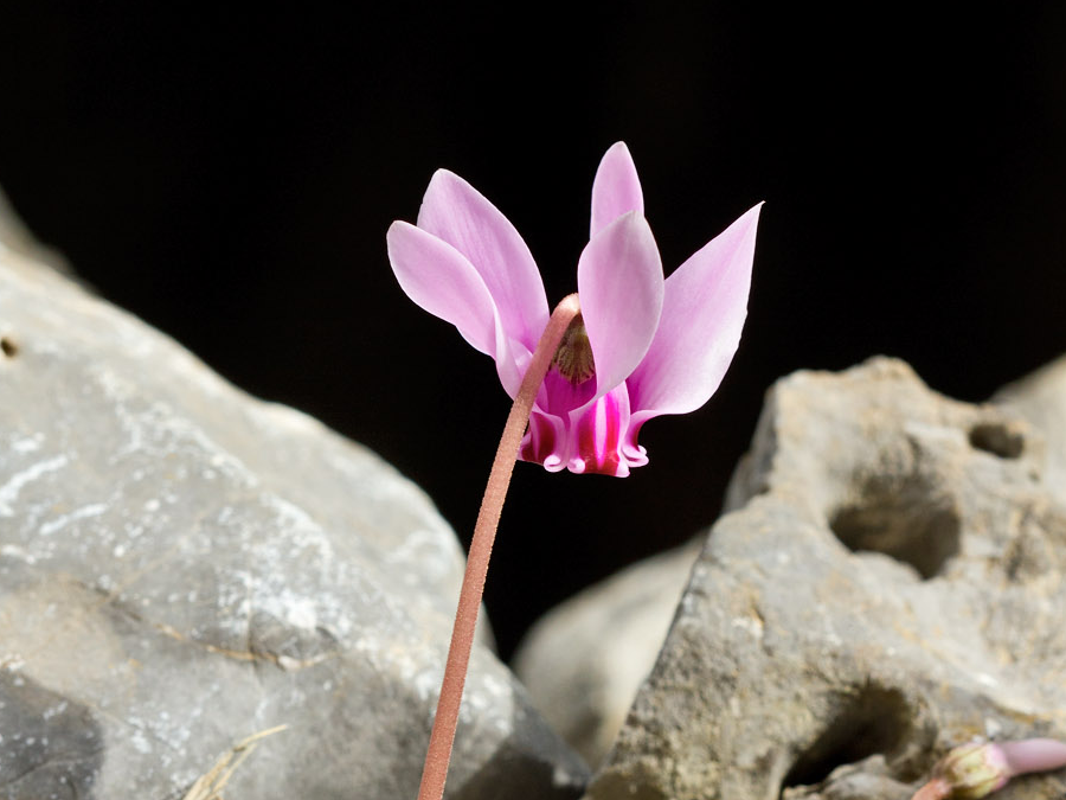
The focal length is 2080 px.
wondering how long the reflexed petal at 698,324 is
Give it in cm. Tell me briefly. Roughly 2 cm at its longest.
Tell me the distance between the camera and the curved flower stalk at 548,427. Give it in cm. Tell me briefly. Around 17 cm.
